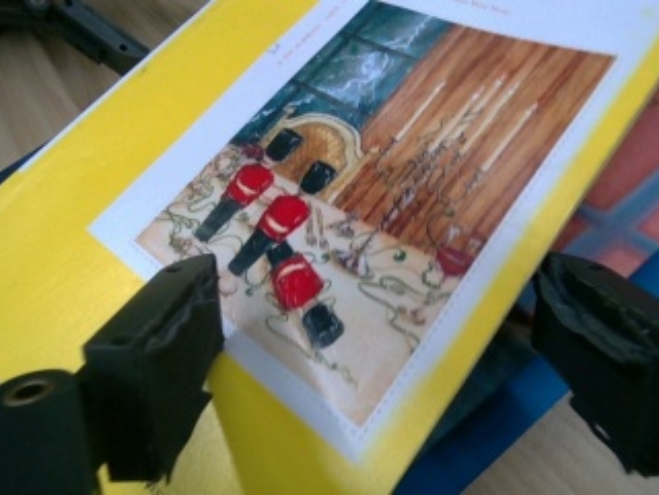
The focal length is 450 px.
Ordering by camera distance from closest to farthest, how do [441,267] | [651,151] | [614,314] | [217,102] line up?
[614,314], [441,267], [651,151], [217,102]

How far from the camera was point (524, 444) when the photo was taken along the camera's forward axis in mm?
138

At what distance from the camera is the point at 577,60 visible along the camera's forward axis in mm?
110

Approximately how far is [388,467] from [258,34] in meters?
0.135

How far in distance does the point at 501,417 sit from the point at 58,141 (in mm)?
155

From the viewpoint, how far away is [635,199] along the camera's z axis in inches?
4.38

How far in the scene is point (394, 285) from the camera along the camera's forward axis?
0.315 ft

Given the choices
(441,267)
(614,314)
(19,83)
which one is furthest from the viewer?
(19,83)

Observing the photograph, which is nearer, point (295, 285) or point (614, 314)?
point (614, 314)

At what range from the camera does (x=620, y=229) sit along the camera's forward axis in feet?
0.356

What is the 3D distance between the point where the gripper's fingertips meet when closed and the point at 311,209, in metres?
0.023

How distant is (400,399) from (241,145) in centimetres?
8.2

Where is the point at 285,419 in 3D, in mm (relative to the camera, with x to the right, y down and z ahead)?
(-9, 34, 89)

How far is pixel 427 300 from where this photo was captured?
9.2cm

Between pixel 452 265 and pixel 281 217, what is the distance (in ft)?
0.145

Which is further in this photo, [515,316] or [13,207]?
[13,207]

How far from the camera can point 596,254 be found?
0.107m

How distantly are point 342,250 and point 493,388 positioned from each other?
46 mm

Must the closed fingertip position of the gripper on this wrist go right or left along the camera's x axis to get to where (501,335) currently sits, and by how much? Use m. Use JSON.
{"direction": "right", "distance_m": 0.028}

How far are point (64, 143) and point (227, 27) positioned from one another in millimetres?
66

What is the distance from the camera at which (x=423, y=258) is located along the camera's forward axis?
9.6 centimetres

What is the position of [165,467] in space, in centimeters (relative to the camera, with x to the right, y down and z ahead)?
(-2.3, 3.1, 6.3)

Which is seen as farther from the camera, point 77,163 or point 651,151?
point 77,163

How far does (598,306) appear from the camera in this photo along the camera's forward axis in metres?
0.071

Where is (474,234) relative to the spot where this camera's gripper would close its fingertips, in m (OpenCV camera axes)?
(0.019, -0.009, -0.017)

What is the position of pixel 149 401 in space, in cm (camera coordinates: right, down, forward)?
(-2.4, 2.1, 6.1)

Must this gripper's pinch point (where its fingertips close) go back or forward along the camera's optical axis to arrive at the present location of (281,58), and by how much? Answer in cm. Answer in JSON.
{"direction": "forward", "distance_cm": 2.9}
